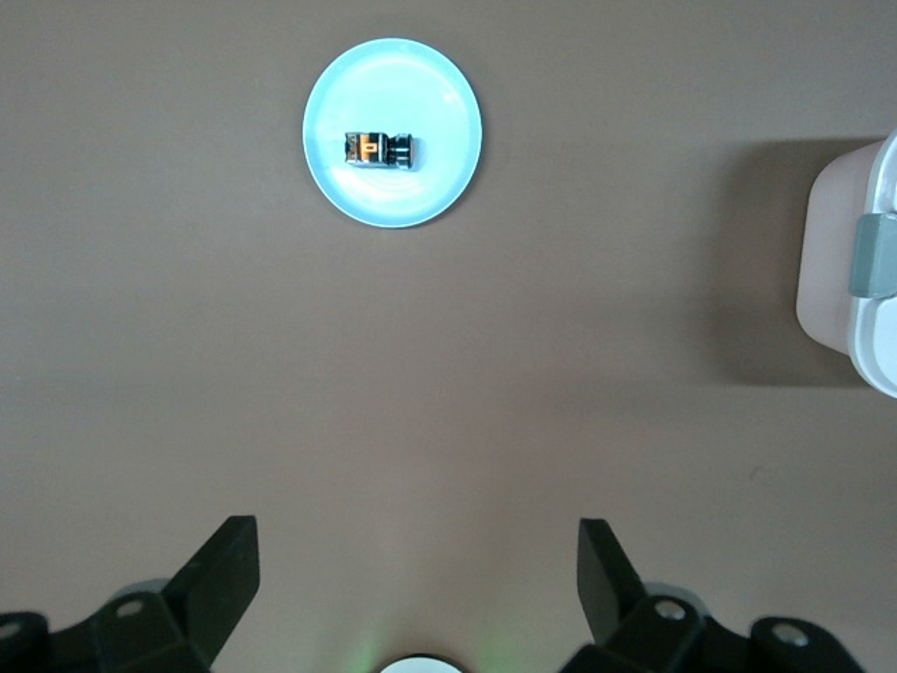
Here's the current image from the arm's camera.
Edge to edge, how wide is the blue plate?
Close to 18.5 cm.
Need depth of the blue plate from the camera.
55.7 cm, roughly.
